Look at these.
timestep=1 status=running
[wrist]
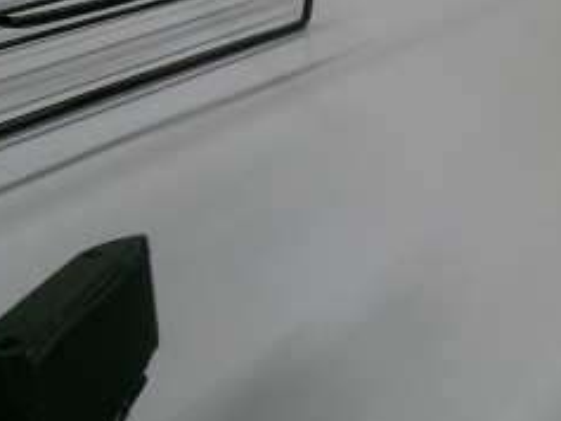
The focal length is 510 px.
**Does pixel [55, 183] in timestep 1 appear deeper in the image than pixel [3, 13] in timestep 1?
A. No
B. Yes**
A. No

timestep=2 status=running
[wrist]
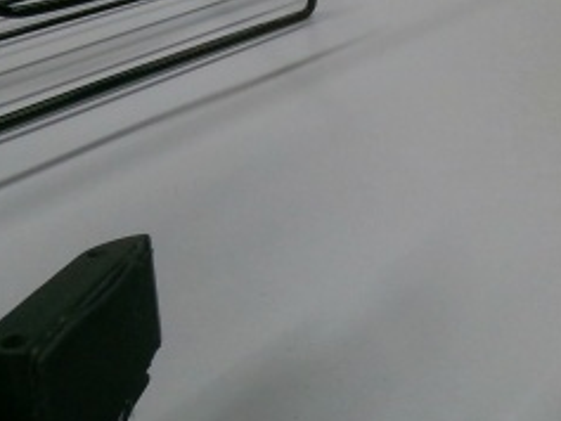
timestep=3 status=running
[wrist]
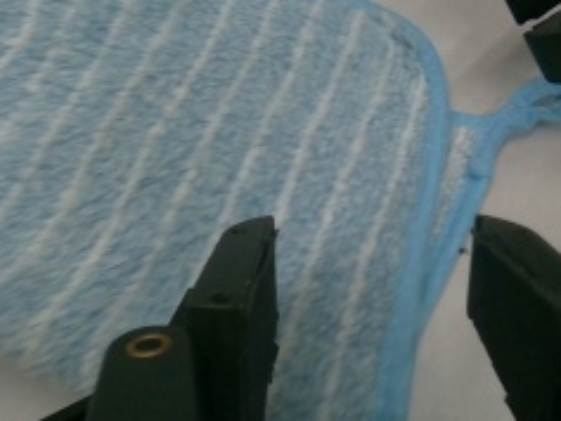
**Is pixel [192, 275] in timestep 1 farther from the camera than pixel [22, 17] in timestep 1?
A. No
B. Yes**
A. No

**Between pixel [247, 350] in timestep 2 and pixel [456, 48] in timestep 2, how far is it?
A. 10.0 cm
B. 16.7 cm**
B. 16.7 cm

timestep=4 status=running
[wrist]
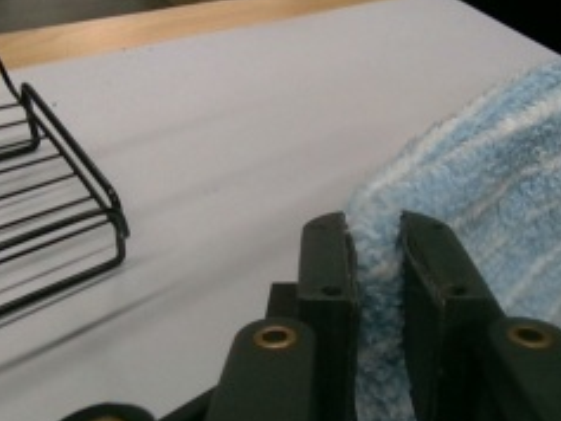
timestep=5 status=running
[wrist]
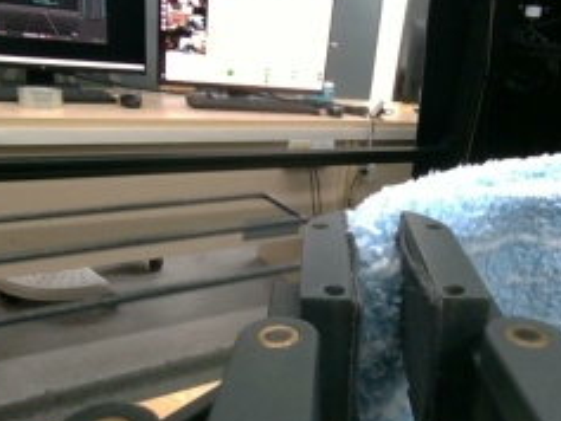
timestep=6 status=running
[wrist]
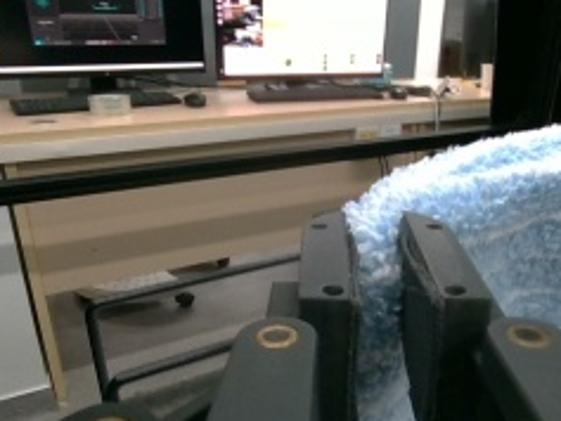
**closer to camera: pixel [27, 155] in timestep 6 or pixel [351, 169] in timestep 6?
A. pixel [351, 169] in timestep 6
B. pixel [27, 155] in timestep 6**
B. pixel [27, 155] in timestep 6

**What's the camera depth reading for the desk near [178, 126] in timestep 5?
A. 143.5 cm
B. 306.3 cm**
A. 143.5 cm

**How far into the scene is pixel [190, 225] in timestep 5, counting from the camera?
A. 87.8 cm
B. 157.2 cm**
B. 157.2 cm

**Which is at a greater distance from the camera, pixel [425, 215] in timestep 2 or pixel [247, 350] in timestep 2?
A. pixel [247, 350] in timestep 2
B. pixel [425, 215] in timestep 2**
B. pixel [425, 215] in timestep 2

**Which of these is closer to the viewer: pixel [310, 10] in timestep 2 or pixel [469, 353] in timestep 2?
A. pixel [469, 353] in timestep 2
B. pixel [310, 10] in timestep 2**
A. pixel [469, 353] in timestep 2

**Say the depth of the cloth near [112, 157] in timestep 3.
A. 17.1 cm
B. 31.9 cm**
A. 17.1 cm

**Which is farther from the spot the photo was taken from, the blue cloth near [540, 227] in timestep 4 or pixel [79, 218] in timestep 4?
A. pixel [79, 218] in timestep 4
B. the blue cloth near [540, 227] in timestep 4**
A. pixel [79, 218] in timestep 4

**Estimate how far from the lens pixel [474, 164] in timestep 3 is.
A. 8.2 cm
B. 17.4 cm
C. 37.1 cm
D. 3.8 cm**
B. 17.4 cm

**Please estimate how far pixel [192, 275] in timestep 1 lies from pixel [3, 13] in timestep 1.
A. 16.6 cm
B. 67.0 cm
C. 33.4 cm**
A. 16.6 cm

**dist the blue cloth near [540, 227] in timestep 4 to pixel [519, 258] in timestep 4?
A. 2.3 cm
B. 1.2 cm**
B. 1.2 cm

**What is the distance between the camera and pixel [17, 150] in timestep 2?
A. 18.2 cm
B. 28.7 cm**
A. 18.2 cm

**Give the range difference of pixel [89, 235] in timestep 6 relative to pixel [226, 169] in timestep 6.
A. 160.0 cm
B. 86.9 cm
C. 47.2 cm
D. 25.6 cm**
D. 25.6 cm

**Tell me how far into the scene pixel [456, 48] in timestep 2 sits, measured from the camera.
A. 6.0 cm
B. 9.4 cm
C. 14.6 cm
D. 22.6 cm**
D. 22.6 cm

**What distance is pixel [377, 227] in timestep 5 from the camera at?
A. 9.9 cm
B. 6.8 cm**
A. 9.9 cm

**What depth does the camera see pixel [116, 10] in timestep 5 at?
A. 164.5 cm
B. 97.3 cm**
A. 164.5 cm

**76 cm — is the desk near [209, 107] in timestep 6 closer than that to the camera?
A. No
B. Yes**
A. No

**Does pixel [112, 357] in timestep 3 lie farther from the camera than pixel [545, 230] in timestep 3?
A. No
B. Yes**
A. No

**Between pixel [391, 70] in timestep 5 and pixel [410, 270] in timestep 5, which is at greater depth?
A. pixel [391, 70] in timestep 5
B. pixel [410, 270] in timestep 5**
A. pixel [391, 70] in timestep 5

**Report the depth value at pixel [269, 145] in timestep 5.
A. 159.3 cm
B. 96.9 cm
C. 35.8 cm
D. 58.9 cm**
A. 159.3 cm

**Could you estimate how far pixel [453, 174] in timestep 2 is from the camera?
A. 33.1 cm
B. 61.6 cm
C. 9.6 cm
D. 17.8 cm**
D. 17.8 cm

